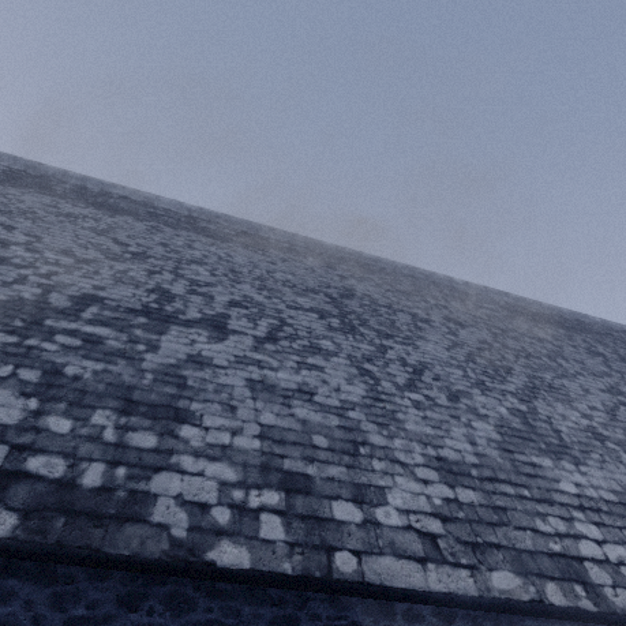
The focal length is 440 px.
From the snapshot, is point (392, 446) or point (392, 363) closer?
point (392, 446)

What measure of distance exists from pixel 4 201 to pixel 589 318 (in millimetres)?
15726

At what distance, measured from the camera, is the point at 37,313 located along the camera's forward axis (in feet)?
19.3

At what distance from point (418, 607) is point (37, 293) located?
647 centimetres

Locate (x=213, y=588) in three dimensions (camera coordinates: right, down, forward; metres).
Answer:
(-0.94, 2.61, 3.83)

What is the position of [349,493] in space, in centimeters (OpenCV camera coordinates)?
(42, 212, 495)

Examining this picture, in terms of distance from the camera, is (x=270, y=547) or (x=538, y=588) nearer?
(x=270, y=547)

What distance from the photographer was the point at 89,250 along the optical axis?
7965mm

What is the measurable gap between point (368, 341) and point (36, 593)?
20.2ft

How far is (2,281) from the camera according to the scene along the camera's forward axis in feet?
20.6

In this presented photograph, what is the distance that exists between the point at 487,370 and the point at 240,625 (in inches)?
259

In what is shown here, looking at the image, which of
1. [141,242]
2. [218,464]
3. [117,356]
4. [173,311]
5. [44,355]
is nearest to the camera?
[218,464]

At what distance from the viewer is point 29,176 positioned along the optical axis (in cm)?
993

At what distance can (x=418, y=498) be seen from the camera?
17.2 feet

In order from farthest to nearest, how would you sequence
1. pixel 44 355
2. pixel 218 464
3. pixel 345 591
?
pixel 44 355 > pixel 218 464 > pixel 345 591

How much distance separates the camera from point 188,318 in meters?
6.98

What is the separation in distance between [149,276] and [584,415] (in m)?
8.51

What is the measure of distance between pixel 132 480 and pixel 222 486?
919 mm

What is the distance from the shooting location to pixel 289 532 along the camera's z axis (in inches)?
167

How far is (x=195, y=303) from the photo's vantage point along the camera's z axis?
7.47 metres

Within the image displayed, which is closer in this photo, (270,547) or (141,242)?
(270,547)

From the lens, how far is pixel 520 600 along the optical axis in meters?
4.46

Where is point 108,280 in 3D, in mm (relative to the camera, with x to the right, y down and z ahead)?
(-3465, -528, 7246)
